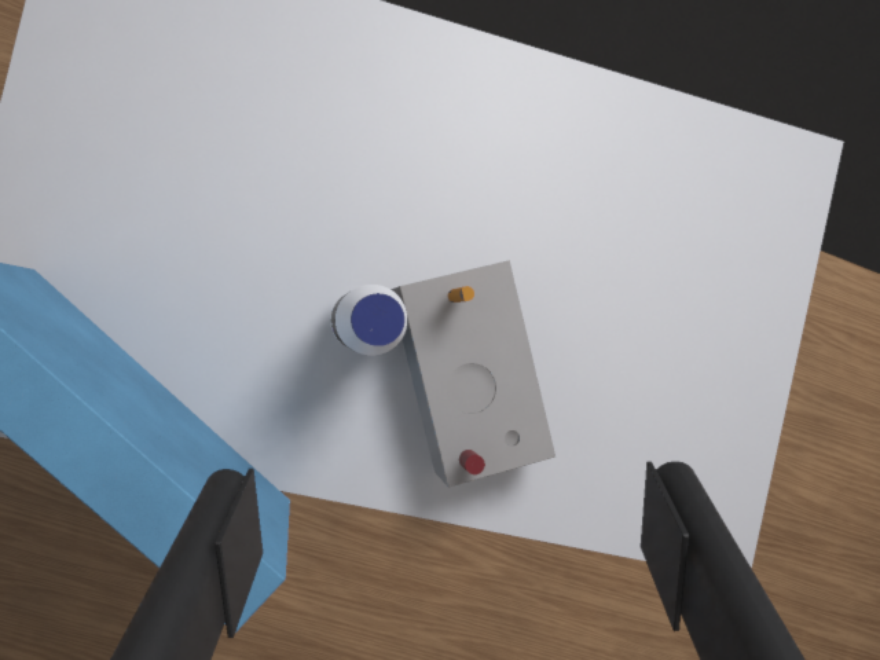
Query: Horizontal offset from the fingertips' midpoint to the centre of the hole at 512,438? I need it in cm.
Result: 13 centimetres.
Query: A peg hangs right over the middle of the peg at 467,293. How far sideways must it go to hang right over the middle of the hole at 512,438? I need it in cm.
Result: 11 centimetres.
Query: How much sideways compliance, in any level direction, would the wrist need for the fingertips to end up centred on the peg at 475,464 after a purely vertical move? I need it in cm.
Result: 11 centimetres.
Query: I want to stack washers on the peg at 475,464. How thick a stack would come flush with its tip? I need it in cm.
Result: 2 centimetres.
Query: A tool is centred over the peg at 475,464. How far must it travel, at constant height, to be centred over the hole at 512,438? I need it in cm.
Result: 3 centimetres.
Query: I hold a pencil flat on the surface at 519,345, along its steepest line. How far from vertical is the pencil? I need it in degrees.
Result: 90 degrees.
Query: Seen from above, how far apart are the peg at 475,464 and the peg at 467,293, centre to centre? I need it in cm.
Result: 11 centimetres.
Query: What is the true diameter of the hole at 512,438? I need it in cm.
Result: 1 centimetre.
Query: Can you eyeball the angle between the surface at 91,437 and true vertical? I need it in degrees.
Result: 90 degrees.
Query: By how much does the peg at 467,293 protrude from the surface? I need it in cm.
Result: 4 centimetres.
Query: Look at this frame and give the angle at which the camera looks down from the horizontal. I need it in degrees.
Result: 80 degrees.
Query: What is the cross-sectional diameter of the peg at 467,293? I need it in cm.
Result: 1 centimetre.
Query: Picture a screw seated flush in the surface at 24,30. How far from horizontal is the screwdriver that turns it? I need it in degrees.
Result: 87 degrees.
